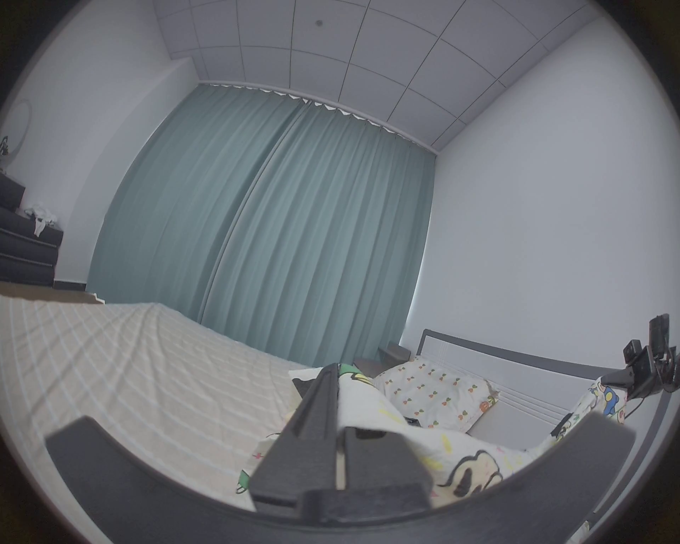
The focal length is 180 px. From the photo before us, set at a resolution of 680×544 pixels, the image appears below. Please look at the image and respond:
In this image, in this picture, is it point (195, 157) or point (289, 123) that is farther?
point (289, 123)

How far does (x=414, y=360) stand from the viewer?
1.099 m

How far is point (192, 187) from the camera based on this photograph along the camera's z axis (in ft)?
4.259

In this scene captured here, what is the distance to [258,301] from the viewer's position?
1346 millimetres

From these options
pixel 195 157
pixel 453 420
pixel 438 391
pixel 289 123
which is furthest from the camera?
pixel 289 123

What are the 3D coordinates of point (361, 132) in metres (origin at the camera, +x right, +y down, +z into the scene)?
(0.247, -1.543, 1.724)

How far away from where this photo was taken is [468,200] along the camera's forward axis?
3.956 ft

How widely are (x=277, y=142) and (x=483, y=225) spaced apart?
188.1cm

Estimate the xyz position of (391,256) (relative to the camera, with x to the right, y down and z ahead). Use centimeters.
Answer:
(47.5, -14.1, 163.7)

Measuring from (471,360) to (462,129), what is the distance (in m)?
2.217

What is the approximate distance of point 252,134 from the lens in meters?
1.458

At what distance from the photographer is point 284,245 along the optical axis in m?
1.426

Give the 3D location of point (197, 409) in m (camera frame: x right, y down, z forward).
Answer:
(-0.441, 0.428, 0.394)

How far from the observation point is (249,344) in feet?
4.229

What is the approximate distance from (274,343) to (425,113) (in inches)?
104.53

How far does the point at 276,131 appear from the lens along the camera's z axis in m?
1.510

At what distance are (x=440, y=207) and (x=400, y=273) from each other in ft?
2.579

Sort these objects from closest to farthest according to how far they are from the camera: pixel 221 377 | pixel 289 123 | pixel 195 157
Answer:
pixel 221 377 → pixel 195 157 → pixel 289 123

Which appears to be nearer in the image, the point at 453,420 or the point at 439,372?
the point at 453,420

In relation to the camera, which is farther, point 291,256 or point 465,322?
point 291,256

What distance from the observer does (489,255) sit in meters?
0.894

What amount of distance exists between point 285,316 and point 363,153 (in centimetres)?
173.6

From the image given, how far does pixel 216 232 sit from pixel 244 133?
1.075 meters
